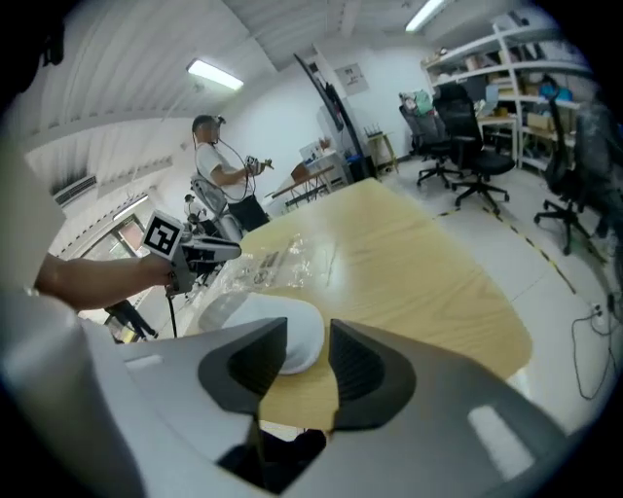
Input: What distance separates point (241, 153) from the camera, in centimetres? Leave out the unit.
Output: 290
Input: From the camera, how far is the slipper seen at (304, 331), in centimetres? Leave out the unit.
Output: 18
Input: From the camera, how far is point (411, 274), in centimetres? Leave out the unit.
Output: 17
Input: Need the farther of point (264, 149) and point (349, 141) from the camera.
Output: point (264, 149)
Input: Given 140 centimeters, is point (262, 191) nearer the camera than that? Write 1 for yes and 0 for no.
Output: 0
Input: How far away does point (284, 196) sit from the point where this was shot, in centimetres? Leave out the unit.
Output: 340
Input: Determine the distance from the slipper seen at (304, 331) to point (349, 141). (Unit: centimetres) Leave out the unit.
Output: 284
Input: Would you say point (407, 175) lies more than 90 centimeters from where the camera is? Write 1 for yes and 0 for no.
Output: 1
